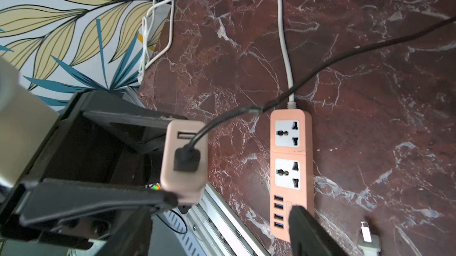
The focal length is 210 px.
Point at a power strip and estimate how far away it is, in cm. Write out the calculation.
Position in the image: (291, 155)
Opposite edges: (270, 174), (313, 174)
Size in the image = 313 − 270 = 43 px
True size ≈ 5.6 cm
Distance from the camera = focal length × true size / size in the image = 210 × 5.6 / 43 = 27.3 cm
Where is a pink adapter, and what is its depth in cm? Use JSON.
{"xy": [184, 181], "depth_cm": 11.1}
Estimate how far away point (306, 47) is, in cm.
31.5
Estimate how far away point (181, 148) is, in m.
0.114
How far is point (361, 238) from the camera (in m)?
0.230
